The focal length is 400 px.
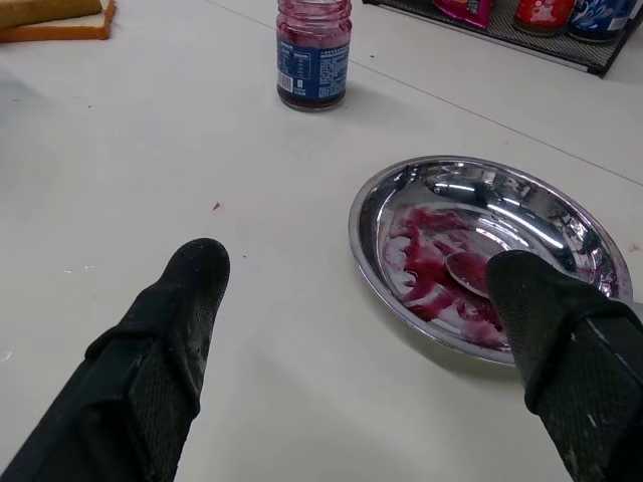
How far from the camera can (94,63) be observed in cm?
36.5

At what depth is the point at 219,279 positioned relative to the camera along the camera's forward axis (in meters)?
0.095

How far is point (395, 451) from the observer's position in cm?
15.5

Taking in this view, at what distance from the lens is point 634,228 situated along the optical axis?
0.253 metres

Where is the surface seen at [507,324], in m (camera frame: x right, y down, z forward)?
(0.045, 0.020, 0.092)

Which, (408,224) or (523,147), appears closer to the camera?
(408,224)

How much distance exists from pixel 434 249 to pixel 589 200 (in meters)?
0.135

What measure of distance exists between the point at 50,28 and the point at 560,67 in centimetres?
52.7

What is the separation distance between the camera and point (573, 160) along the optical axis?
30.4 cm

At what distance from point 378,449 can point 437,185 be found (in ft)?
0.535

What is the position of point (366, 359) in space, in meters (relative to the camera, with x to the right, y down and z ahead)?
(0.023, 0.054, 0.180)

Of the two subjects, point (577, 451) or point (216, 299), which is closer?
point (577, 451)

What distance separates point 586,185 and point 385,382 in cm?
22.3

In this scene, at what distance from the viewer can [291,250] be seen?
22.3cm

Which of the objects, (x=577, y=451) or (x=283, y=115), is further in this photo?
(x=283, y=115)

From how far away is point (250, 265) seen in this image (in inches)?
8.43

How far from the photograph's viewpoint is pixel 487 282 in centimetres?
10.2

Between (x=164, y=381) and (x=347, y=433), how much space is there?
114 mm

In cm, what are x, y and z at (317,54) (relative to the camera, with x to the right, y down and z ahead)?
(0.2, -13.7, 28.9)

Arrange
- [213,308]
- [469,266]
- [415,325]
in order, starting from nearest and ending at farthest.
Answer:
[213,308] < [415,325] < [469,266]

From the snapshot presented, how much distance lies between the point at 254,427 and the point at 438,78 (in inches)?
13.98

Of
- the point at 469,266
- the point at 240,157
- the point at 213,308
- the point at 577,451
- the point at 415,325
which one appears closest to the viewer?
the point at 577,451

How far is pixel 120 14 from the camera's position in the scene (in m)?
0.449
